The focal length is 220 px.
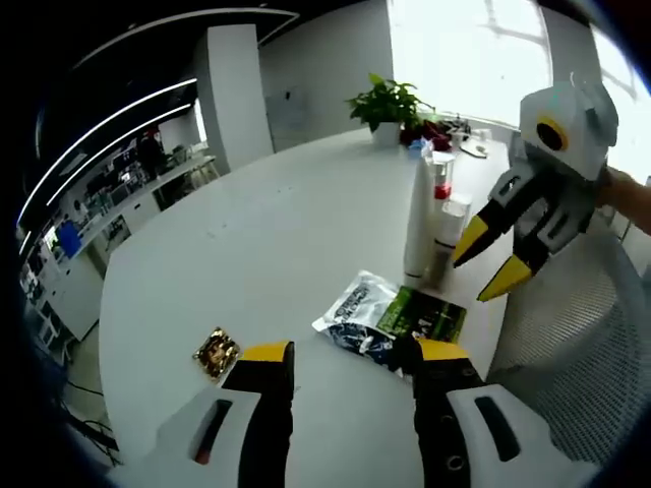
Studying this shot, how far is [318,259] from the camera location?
0.350m

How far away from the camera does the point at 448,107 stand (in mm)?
1659

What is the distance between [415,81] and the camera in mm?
1641

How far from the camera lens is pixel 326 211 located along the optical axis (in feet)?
1.547

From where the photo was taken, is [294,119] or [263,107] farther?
[294,119]

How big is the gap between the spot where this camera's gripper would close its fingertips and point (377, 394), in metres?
0.115

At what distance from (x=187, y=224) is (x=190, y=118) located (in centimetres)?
541.7

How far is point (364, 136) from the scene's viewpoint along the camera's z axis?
4.024 feet

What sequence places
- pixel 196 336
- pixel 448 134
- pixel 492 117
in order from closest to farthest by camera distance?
pixel 196 336
pixel 448 134
pixel 492 117

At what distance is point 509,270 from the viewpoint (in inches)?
4.94

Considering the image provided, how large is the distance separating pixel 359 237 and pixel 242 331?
0.250m

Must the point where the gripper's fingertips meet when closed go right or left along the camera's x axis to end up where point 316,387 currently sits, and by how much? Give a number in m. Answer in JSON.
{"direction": "left", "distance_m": 0.029}

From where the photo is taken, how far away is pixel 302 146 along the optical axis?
1150mm

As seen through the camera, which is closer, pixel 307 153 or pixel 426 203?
pixel 426 203

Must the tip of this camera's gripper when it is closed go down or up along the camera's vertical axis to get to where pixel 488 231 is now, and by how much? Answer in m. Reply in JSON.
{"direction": "up", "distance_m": 0.066}

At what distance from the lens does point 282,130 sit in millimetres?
2859

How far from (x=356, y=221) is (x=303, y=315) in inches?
9.05

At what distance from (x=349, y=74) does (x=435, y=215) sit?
270.2 cm

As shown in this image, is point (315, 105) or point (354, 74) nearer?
point (354, 74)

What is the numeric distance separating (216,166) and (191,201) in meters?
2.246

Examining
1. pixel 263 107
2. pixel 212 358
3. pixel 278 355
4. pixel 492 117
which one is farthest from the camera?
pixel 263 107

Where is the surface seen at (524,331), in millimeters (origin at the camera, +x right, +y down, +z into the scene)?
(240, 110, 203)

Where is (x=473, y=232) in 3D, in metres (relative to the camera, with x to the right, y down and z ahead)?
(0.106, -0.015, 0.158)

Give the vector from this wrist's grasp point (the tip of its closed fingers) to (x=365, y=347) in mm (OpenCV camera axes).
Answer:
(23, 57, 99)

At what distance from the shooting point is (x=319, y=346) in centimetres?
23.1

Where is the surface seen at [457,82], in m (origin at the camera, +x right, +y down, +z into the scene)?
(1.090, -1.666, 1.437)

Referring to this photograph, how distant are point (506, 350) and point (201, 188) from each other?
3.858 feet
